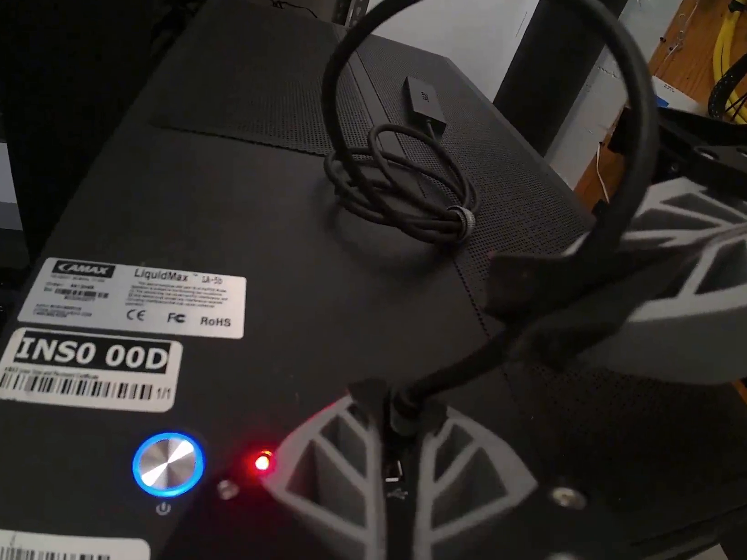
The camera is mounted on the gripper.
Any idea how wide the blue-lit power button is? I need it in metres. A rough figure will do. 0.02 m
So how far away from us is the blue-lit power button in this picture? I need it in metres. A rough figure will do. 0.11 m
